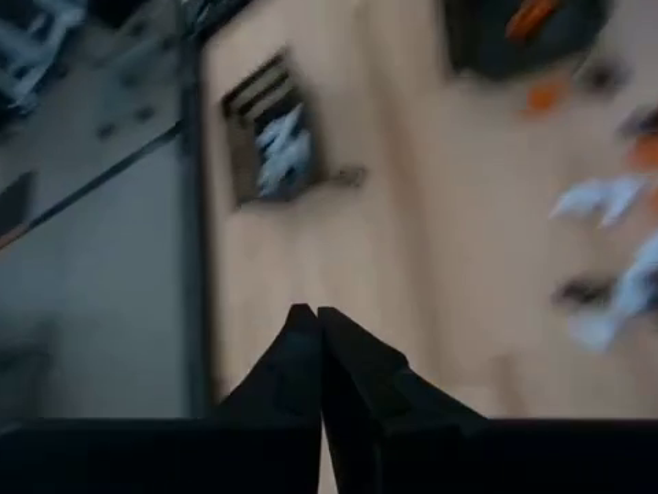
**Question:** distance point (110, 253) and point (544, 67)
I need it in cm.
**Answer:** 242

**Question:** distance point (591, 115) and point (380, 402)
I need it in cm.
**Answer:** 36

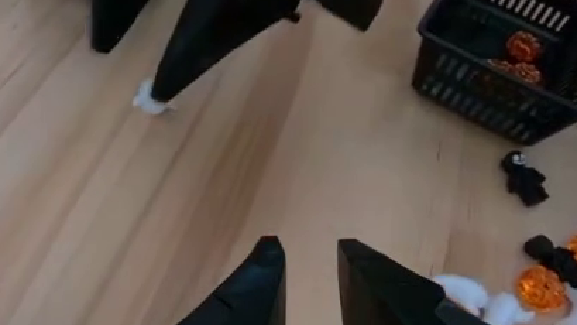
**Question:** distance point (529, 235) and point (565, 219)
I need it in cm.
**Answer:** 3

**Question:** distance point (153, 287) and point (560, 158)
I need it in cm.
**Answer:** 27

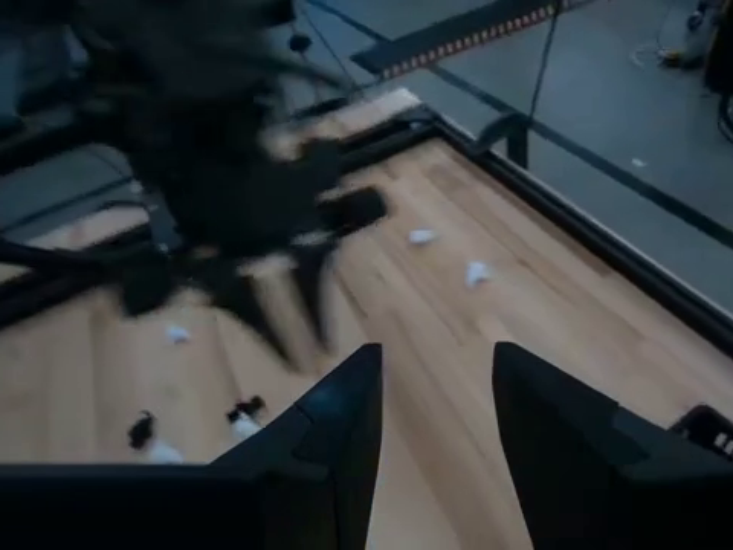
**Question:** distance point (548, 145) and point (651, 107)
I need it in cm.
**Answer:** 54

**Question:** distance point (552, 60) and point (122, 344)
I need it in cm.
**Answer:** 283

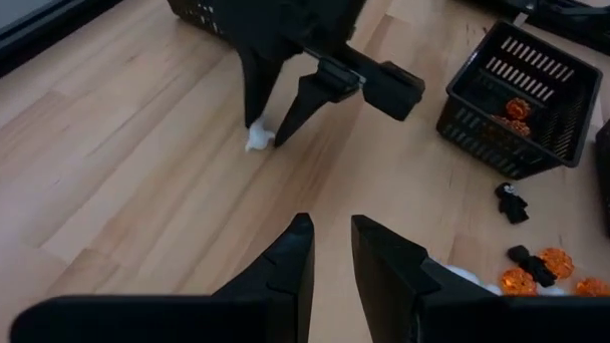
**Question:** distance point (321, 175) and point (506, 204)
I need it in cm.
**Answer:** 16

**Question:** distance point (251, 80) and point (244, 258)
I need it in cm.
**Answer:** 13

